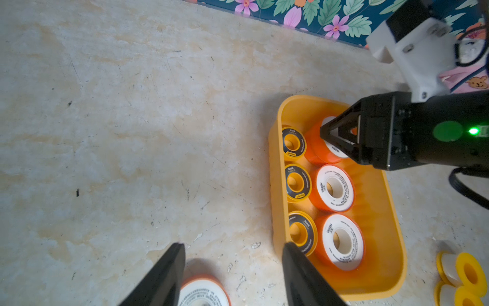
The up/down offset of the white sealing tape roll at pixel (345,254) from the tool axis, in the gripper frame, is 0.14 meters down.
The distance separating the black-and-yellow roll at pixel (293,138) from the fingertips is 0.23 meters.
The lateral shift required before the jaws line up with the orange-rimmed roll at pixel (331,196) is 0.14 meters right.
For the fingers to line up with the white sealing tape roll at pixel (345,254), the hand should shift 0.15 meters right.
Counting only the direction the gripper points, the orange-rimmed roll at pixel (331,196) is ahead of the jaw tips by 0.14 meters.
